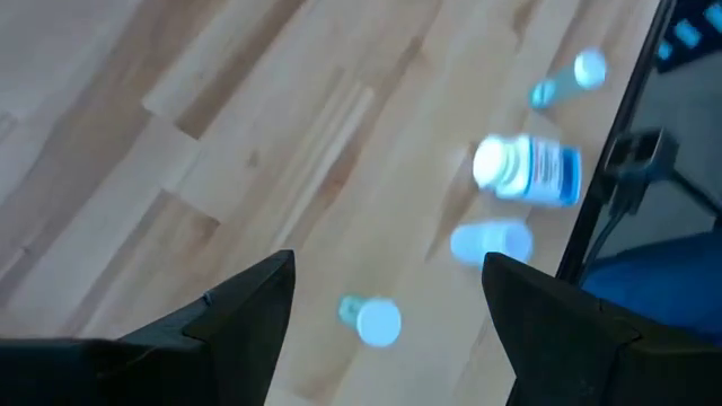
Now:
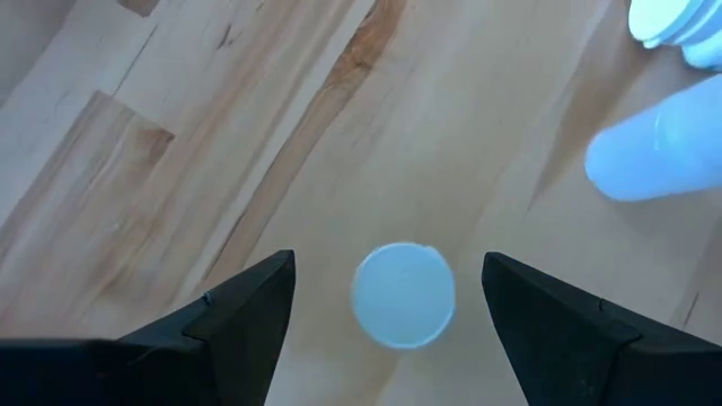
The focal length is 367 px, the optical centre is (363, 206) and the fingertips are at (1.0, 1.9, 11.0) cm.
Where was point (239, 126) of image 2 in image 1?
[263, 219]
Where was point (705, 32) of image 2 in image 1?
[510, 178]
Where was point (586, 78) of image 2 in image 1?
[451, 199]
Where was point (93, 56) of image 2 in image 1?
[158, 165]
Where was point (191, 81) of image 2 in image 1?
[230, 187]
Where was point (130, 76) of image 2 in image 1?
[187, 180]
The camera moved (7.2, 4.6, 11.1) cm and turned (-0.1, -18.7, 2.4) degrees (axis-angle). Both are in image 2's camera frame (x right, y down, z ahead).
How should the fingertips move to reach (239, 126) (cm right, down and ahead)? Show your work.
Match in image 1: (263, 219)
Lens distortion: small
Corrected for the turn = (263, 219) rotated by (0.1, 18.7, -2.4) degrees = (386, 219)
Disparity in x = 386 − 239 = 147 px
Pixels from centre = 386 − 363 = 23 px
Depth = (focal length × move right − pixels from centre × move ahead) / disparity = (367 × 7.2 − 23 × 11.1) / 147 = (2642.4 − 255.3) / 147 = 2387.1 / 147 = 16.2 cm
Right of the camera = (x − centre x) × depth / focal length = (239 − 363) × 16.2 / 367 = -5.5 cm
Down from the camera = (y − centre y) × depth / focal length = (126 − 206) × 16.2 / 367 = -3.5 cm
Offset = (right, down, depth) − fingertips = (-5.5, -3.5, 16.2) − (1.0, 1.9, 11.0) = (-6.5, -5.4, 5.2) cm
Between the fingers? no
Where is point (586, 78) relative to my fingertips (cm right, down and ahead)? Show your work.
Match in image 1: (451, 199)
Lens distortion: small
Corrected for the turn = (451, 199) rotated by (0.1, 18.7, -2.4) degrees = (593, 190)
Disparity in y = 190 − 78 = 112 px
Pixels from centre = 190 − 206 = -16 px
Depth = (focal length × move down − pixels from centre × move ahead) / disparity = (367 × 4.6 − (-16) × 11.1) / 112 = (1688.2 − (-177.6)) / 112 = 1865.8 / 112 = 16.7 cm
Right of the camera ≈ 10.3 cm
Down from the camera ≈ -5.9 cm
Offset = (right, down, depth) − fingertips = (10.3, -5.9, 16.7) − (1.0, 1.9, 11.0) = (9.3, -7.8, 5.7) cm
Between the fingers? no
